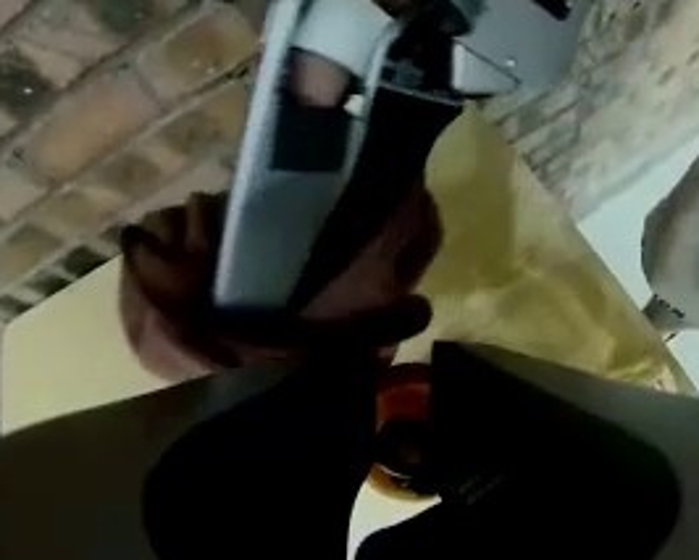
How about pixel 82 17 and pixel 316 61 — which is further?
pixel 82 17

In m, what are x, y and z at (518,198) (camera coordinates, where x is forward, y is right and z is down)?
(0.279, 0.128, -0.057)

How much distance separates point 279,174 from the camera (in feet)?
0.333

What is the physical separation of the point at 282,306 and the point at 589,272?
8.62 inches

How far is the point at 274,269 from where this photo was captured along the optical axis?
4.69 inches

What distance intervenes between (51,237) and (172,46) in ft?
0.786

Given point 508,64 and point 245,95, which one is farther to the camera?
point 245,95

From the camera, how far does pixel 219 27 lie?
232mm

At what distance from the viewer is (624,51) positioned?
16.49 inches

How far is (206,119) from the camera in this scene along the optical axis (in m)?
0.299

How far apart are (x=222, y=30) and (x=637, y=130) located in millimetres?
840

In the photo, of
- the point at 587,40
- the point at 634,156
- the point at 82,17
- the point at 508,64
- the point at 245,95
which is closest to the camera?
the point at 508,64

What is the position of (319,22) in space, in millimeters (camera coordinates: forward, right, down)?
(88, -9, -65)

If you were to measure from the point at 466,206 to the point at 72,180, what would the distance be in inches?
12.90

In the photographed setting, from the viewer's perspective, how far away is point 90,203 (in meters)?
0.333

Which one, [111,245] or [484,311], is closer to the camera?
[484,311]

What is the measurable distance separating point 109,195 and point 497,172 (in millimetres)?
339

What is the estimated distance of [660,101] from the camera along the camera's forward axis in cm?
60.8

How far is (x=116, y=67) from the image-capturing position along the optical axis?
231mm

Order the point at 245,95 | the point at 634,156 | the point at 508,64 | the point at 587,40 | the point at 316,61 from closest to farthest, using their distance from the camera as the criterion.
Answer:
the point at 316,61, the point at 508,64, the point at 245,95, the point at 587,40, the point at 634,156

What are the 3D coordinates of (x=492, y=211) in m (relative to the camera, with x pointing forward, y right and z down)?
(0.283, 0.107, -0.048)

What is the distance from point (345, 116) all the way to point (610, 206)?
3.874 feet

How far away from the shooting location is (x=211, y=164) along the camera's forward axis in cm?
34.4
